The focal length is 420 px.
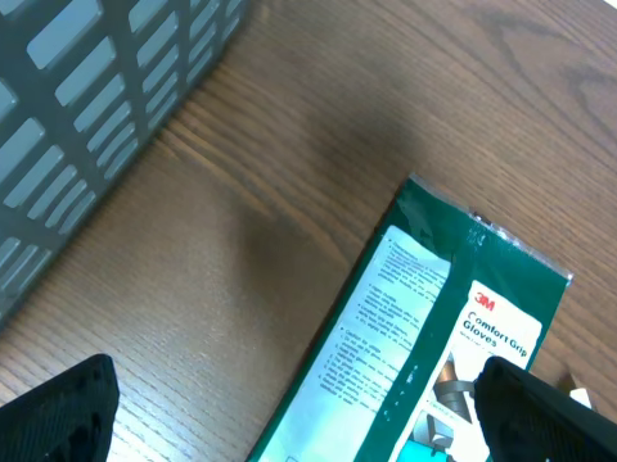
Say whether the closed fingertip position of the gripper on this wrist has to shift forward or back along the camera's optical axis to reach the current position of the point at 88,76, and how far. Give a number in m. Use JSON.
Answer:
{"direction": "forward", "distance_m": 0.043}

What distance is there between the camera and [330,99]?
316 mm

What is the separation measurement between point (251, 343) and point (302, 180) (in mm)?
117

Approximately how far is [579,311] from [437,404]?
14.2 cm

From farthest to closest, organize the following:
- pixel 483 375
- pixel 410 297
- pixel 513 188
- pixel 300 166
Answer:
pixel 513 188, pixel 300 166, pixel 410 297, pixel 483 375

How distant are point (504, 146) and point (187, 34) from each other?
0.850 feet

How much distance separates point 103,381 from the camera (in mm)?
88

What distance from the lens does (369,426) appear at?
25.1 centimetres

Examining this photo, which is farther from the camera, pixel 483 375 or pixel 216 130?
pixel 216 130

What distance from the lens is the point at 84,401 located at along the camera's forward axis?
80 millimetres

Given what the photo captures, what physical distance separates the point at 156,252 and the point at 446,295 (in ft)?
0.64

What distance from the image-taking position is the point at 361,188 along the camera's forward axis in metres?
0.30

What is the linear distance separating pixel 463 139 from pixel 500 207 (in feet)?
0.20

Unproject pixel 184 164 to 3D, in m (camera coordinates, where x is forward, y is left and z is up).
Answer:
(0.283, 0.085, 0.045)

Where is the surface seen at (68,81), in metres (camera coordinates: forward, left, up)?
(0.130, 0.077, 0.048)

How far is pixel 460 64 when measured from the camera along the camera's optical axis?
0.35m

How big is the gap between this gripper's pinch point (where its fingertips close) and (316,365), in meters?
0.17

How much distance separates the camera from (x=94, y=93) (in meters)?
0.15

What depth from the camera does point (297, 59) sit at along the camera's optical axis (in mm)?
319

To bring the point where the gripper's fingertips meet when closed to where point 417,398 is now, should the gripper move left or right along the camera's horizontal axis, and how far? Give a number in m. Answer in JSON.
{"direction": "right", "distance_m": 0.072}

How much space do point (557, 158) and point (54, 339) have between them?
390 millimetres

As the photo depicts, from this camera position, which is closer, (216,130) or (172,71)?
(172,71)

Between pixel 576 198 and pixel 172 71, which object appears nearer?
pixel 172 71

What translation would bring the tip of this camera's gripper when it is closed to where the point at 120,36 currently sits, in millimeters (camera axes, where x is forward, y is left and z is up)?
(46, 61, 101)

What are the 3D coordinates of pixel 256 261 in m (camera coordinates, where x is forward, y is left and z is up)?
(0.277, 0.035, -0.020)

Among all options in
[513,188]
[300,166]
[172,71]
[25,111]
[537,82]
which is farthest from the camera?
[537,82]

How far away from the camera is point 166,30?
0.17 meters
